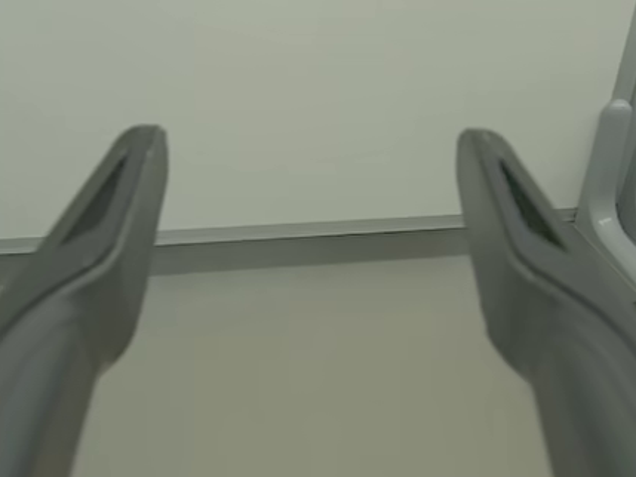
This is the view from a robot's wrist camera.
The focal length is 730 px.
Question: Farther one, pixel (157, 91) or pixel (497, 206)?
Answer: Pixel (157, 91)

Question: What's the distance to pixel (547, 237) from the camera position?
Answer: 0.089 meters

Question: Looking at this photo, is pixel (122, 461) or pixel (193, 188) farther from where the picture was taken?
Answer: Pixel (193, 188)

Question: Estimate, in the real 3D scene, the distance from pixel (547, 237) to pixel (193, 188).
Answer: 0.771 meters

